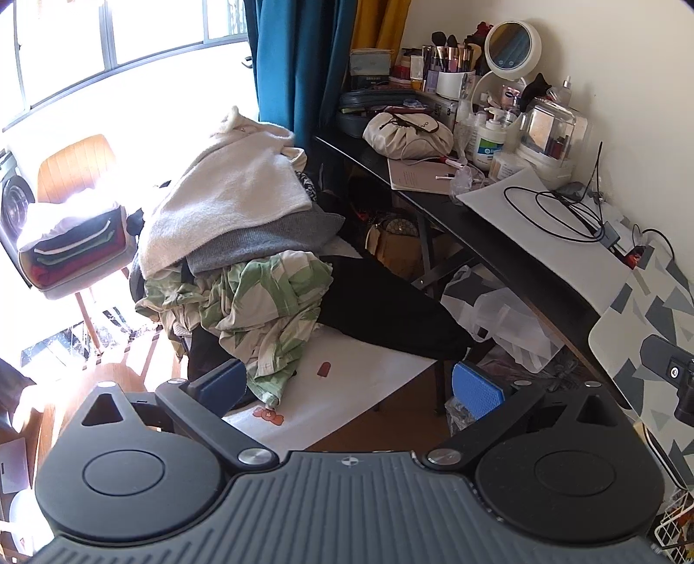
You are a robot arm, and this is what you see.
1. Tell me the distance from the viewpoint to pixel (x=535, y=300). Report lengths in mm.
498 mm
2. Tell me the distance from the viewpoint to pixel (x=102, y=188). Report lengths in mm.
941 mm
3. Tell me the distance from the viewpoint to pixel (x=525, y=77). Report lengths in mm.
705 mm
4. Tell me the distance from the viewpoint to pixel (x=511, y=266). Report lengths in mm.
554 mm
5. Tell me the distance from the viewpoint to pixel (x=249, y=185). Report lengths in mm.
689 mm
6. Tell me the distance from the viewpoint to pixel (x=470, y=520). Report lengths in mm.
41 mm
